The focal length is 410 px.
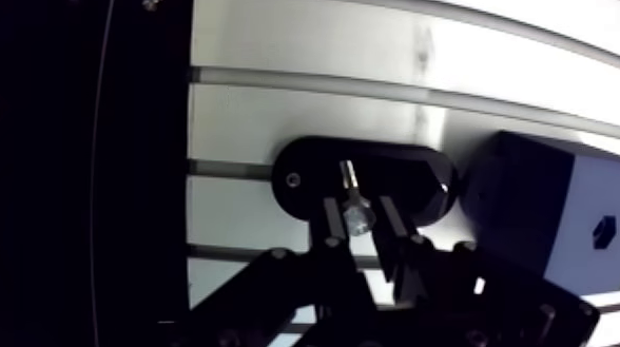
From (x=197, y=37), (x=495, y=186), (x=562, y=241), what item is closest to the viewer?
(x=562, y=241)

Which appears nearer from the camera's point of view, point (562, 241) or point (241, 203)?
point (562, 241)

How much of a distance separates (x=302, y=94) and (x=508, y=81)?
4.85 inches

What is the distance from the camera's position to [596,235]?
0.565 ft

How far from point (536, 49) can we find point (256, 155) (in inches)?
7.09

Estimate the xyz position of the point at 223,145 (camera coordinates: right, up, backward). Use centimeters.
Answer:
(-4.6, 1.5, -21.0)

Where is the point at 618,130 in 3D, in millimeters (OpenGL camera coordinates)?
(231, 32, -236)

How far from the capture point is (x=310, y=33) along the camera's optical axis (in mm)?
200

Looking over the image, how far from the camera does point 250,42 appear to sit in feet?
0.650

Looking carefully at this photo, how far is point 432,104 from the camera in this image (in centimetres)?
21.7

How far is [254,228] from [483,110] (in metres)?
0.151

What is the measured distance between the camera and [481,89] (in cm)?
21.4

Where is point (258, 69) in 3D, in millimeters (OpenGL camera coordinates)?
(-26, 54, -202)

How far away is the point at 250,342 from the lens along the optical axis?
0.108 meters

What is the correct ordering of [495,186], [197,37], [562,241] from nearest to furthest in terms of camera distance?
1. [562,241]
2. [197,37]
3. [495,186]

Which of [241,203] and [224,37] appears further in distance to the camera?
[241,203]

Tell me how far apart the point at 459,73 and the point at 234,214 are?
14.8 centimetres

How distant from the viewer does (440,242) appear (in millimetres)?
237

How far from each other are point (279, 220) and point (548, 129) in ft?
0.588

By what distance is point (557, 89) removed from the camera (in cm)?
21.9

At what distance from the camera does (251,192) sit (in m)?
0.218

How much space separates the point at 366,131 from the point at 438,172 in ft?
0.149
